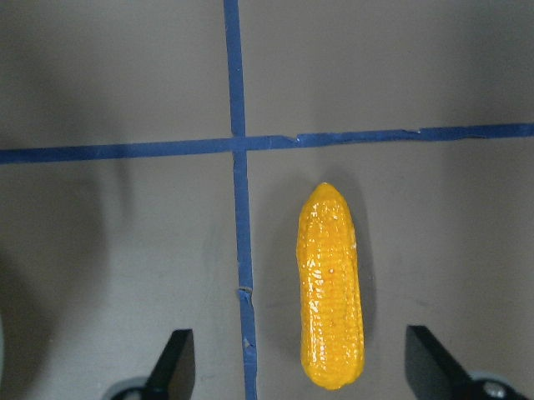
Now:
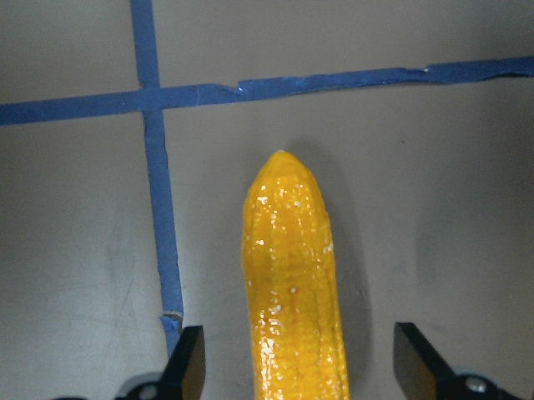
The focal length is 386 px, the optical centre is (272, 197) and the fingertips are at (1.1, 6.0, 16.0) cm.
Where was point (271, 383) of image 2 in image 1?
[315, 328]
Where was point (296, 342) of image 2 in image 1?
[332, 303]
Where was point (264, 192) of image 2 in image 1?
[315, 209]
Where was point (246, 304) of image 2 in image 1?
[298, 280]
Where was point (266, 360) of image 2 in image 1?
[313, 314]
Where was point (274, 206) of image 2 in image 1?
[321, 218]
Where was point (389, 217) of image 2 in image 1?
[391, 228]
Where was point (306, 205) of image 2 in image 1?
[341, 218]
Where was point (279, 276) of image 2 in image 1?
[323, 261]
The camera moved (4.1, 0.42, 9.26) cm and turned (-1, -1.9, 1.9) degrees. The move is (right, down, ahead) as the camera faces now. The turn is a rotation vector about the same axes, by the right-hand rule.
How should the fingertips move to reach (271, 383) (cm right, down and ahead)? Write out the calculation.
In image 1: (315, 328)
Lens distortion: small
Without the rotation = (315, 328) rotated by (1, 1.9, -1.9) degrees = (332, 319)
Disparity in y = 319 - 383 = -64 px
Pixels from centre = 319 - 197 = 122 px
Depth = (focal length * move down - pixels from centre * move ahead) / disparity = (386 * 0.42 - 122 * 9.26) / (-64) = (162.12 - 1129.72) / (-64) = -967.6 / (-64) = 15.1 cm
Right of the camera = (x - centre x) * depth / focal length = (271 - 272) * 15.1 / 386 = 0.0 cm
Down from the camera = (y - centre y) * depth / focal length = (383 - 197) * 15.1 / 386 = 7.3 cm
From the fingertips = (right, down, depth) - fingertips = (0.0, 7.3, 15.1) - (1.1, 6.0, 16.0) = (-1.1, 1.3, -0.9) cm
If I closed now, would that point be between the fingertips? maybe
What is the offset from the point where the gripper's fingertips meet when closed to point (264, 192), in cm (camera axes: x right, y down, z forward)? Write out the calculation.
In image 1: (315, 209)
Lens distortion: small
Without the rotation = (315, 209) rotated by (1, 1.9, -1.9) degrees = (328, 201)
Disparity in x = 328 - 264 = 64 px
Pixels from centre = 328 - 272 = 56 px
Depth = (focal length * move right - pixels from centre * move ahead) / disparity = (386 * 4.1 - 56 * 9.26) / 64 = (1582.6 - 518.56) / 64 = 1064.04 / 64 = 16.6 cm
Right of the camera = (x - centre x) * depth / focal length = (264 - 272) * 16.6 / 386 = -0.3 cm
Down from the camera = (y - centre y) * depth / focal length = (192 - 197) * 16.6 / 386 = -0.2 cm
From the fingertips = (right, down, depth) - fingertips = (-0.3, -0.2, 16.6) - (1.1, 6.0, 16.0) = (-1.4, -6.2, 0.6) cm
If I closed now, would that point be between the fingertips? no
